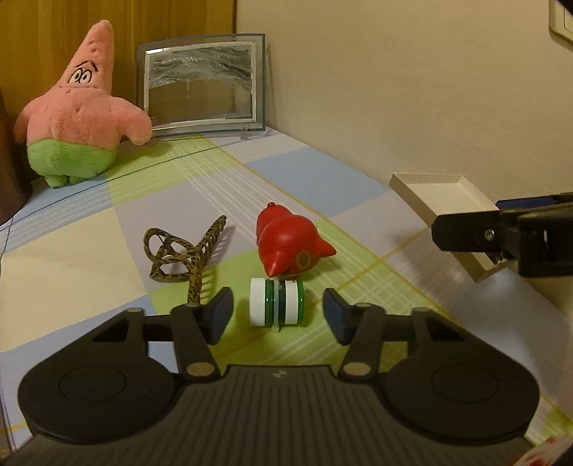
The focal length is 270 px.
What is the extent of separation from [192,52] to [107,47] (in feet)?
0.470

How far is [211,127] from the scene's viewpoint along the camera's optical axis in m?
0.409

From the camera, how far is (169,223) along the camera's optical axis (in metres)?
0.248

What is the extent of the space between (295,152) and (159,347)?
313 mm

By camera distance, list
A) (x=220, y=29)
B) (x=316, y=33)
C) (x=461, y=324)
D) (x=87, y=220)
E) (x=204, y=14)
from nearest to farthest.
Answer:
(x=461, y=324) → (x=87, y=220) → (x=316, y=33) → (x=204, y=14) → (x=220, y=29)

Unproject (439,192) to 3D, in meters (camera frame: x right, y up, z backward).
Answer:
(0.113, 0.025, -0.164)

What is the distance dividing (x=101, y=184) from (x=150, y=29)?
0.935 ft

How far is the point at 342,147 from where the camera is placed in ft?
1.184

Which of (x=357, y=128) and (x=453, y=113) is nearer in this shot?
(x=453, y=113)

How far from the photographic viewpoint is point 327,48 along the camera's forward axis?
0.304 m

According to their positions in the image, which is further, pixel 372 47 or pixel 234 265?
pixel 372 47

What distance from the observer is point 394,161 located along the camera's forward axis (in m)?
0.303

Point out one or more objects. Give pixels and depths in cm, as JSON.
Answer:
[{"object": "spool", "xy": [277, 302], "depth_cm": 15.4}]

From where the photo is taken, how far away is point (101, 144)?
0.286m

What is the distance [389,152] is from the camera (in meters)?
0.303

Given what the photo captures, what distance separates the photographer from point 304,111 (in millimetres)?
390

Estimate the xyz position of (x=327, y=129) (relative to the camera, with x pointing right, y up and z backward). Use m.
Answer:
(0.071, 0.143, -0.368)

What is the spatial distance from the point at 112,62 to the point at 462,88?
463 millimetres
